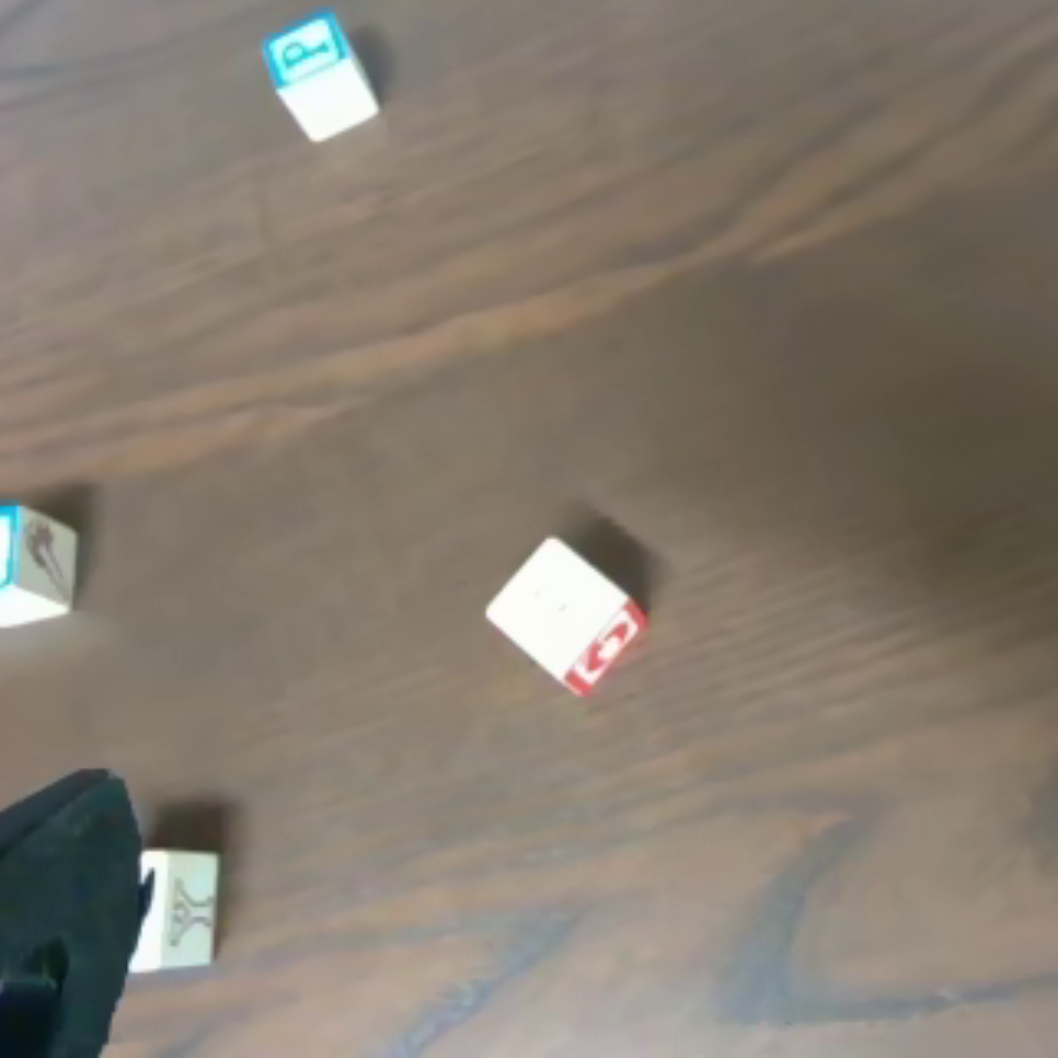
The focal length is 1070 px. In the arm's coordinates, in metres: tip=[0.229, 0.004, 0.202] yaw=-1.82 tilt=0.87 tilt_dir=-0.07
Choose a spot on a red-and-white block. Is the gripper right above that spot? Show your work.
Red-and-white block: pixel (560, 612)
Where the gripper would land: (801, 911)
Offset right in the picture ≈ -0.061 m
Offset up in the picture ≈ 0.077 m
Picture right, in the arm's axes = (cos(yaw), sin(yaw)) = (cos(-1.82), sin(-1.82)) = (-0.247, -0.969)
Picture up, in the arm's axes = (-sin(yaw), cos(yaw)) = (0.969, -0.247)
Move = offset right × picture right + offset up × picture up = -0.061 × (-0.247, -0.969) + 0.077 × (0.969, -0.247) = (0.090, 0.040) m
Target = tip + move = (0.229, 0.004) + (0.090, 0.040) = (0.319, 0.044) m
Distance to move = √(0.090² + 0.040²) = 0.098 m
Lined up (within 0.02 m)? 0.098 ≥ 0.02, so no
